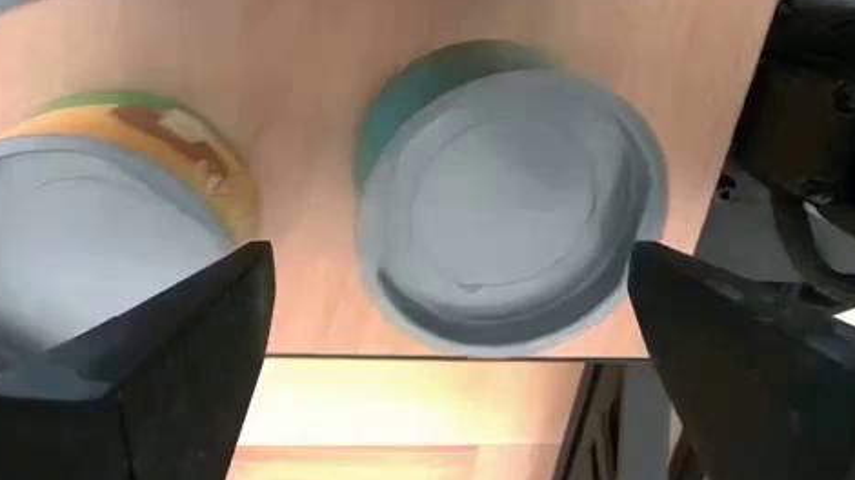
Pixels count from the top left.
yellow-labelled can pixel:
66,231
